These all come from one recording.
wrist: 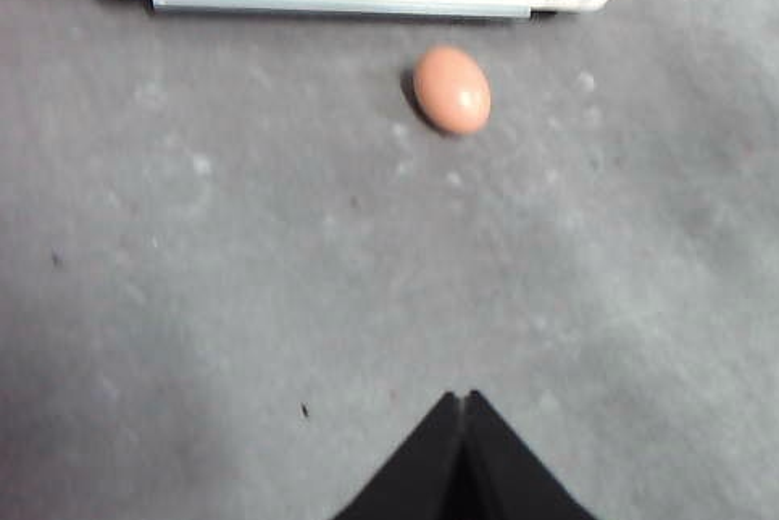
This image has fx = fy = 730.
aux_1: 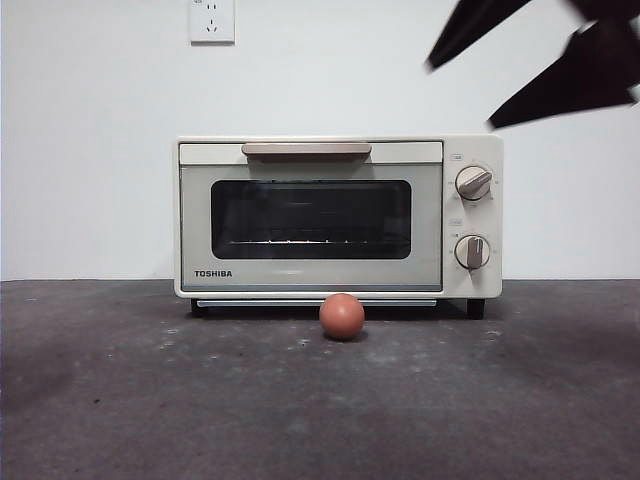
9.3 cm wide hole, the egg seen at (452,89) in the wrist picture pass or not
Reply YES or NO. YES
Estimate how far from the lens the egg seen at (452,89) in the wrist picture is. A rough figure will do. The estimated depth of the egg seen at (452,89) in the wrist picture from the camera is 45 cm.
